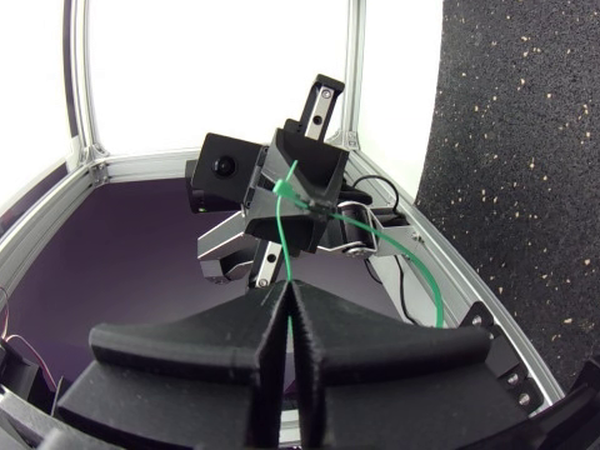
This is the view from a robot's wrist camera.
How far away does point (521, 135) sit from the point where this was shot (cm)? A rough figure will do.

Its depth is about 22 cm.

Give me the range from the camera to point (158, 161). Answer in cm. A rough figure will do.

Around 70 cm.

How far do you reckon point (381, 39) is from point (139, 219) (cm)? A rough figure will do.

About 154 cm apart.

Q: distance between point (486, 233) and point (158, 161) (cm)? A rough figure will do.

Straight line: 76 cm.

